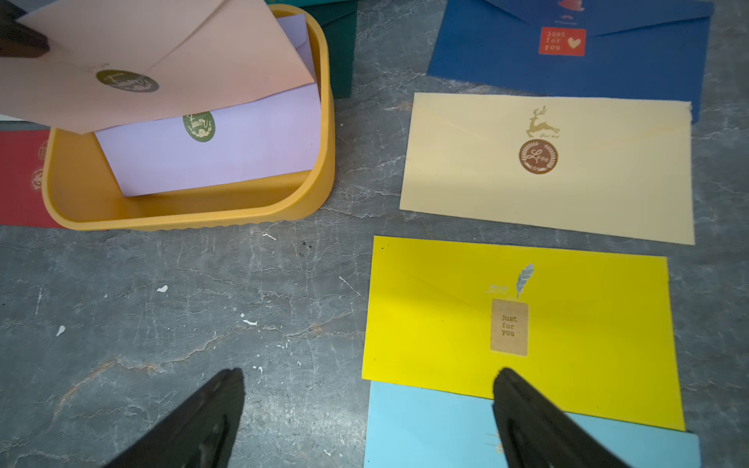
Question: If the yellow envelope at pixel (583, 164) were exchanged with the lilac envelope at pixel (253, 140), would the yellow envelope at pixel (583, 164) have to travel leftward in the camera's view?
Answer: Yes

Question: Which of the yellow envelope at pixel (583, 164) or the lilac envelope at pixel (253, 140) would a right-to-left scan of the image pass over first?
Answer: The yellow envelope

